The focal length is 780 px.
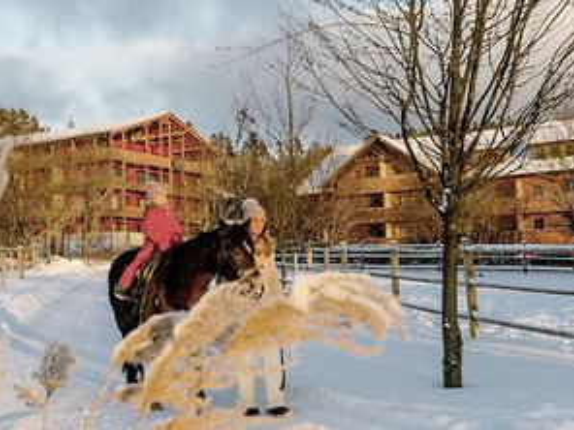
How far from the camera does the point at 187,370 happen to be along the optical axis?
1.14 meters

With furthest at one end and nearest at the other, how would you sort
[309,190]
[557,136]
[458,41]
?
[557,136] → [309,190] → [458,41]

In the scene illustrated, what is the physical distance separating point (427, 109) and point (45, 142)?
138ft

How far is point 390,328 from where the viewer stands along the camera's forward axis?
43.9 inches

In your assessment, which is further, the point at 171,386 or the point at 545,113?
the point at 545,113

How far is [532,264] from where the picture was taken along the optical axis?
29284mm

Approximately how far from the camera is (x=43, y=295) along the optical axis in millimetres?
15893

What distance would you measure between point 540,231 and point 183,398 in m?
42.8

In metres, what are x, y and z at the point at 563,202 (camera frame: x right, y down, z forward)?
(10.30, -0.48, 32.22)

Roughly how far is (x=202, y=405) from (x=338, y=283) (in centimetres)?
41

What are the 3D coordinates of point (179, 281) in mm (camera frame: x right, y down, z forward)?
(-780, 488, 5618)

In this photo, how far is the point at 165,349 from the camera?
3.52 ft

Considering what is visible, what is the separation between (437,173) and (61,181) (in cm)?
3692

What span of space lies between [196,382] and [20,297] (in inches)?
551

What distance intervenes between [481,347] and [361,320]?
8.64 m

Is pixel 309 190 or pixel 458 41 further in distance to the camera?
pixel 309 190

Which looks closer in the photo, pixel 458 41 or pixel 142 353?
pixel 142 353

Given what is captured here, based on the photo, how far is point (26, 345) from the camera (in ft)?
30.5

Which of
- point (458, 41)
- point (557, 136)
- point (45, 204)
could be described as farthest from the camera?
point (45, 204)

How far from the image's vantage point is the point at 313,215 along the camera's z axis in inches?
1019

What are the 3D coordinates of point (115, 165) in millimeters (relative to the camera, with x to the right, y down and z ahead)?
(-11242, -3270, 50216)

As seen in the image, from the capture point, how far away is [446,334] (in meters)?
6.80

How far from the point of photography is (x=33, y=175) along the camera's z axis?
41569 mm
